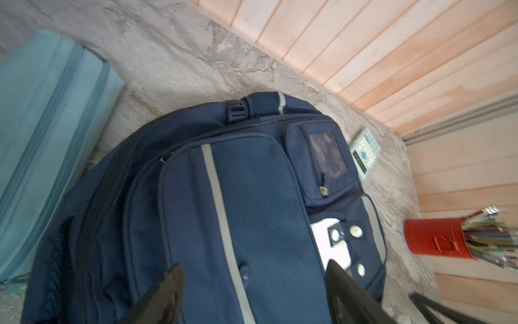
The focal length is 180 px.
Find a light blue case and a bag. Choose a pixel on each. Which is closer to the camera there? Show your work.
Light blue case: at (48, 111), depth ≈ 16.1 cm
Bag: at (252, 196), depth ≈ 20.7 cm
Compare the depths: 16.1 < 20.7
Closer: light blue case
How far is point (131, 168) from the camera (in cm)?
18.1
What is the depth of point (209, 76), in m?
0.31
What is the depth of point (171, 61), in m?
0.28
